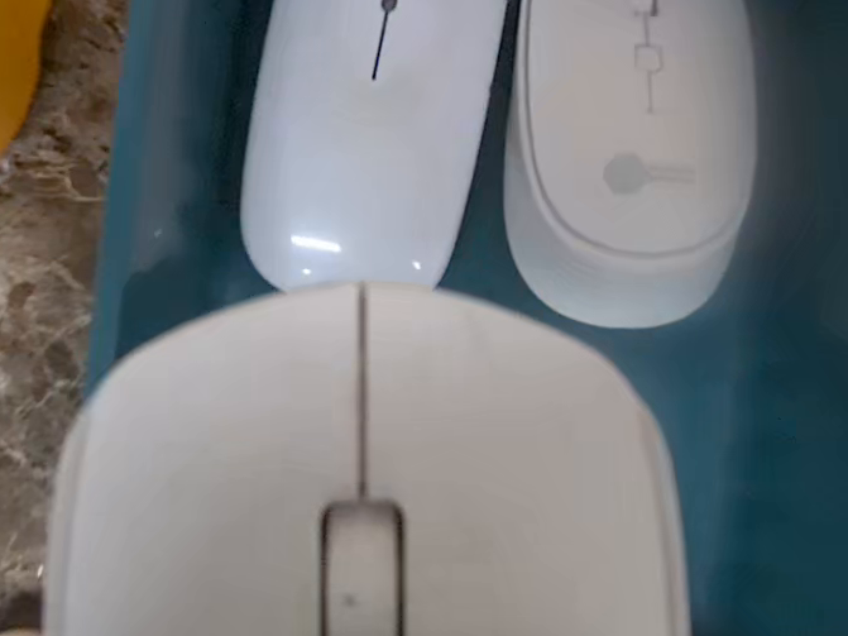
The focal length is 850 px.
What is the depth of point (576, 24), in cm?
20.9
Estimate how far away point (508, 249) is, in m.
0.229
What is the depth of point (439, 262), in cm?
21.3
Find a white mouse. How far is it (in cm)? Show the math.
Location: (384, 37)
Endpoints: (263, 50), (488, 95)
Size in the image = √((488 − 263)² + (95 − 50)²) = 229 px
Real size ≈ 5.6 cm
Distance = focal length × real size / size in the image = 850 × 5.6 / 229 = 20.8 cm
